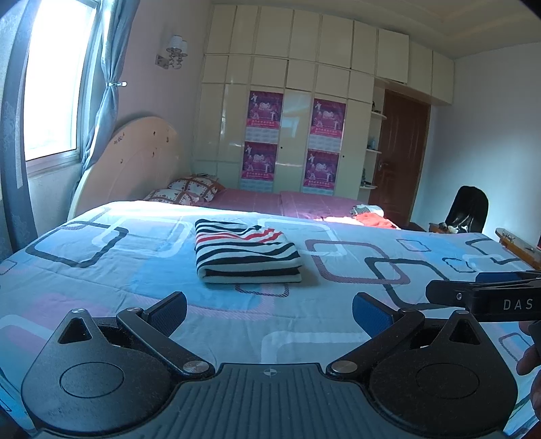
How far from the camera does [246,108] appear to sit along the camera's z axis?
8.945 feet

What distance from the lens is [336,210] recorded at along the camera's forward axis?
86.29 inches

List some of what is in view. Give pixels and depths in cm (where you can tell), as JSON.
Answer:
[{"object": "blue patterned bedspread", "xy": [135, 270], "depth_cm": 57.9}, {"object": "dark chair", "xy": [468, 209], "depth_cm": 236.8}, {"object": "striped garment", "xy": [244, 252]}]

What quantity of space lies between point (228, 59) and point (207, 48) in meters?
0.32

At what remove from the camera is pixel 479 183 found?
89.63 inches

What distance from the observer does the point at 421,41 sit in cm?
219.8

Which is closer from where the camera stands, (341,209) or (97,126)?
(97,126)

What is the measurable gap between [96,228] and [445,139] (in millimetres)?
4057

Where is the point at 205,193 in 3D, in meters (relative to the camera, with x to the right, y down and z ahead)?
(-0.576, -0.357, 2.132)

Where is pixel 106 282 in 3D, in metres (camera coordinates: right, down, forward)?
(-0.399, 0.116, 0.511)

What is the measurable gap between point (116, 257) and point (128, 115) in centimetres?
118.8

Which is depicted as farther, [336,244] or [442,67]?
[442,67]

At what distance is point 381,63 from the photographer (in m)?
2.44

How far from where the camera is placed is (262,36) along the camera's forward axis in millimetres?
2335

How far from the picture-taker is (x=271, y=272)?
1.993 ft

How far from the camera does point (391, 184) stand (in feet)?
11.77

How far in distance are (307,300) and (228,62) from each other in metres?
2.94

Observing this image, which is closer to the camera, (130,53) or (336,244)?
(336,244)
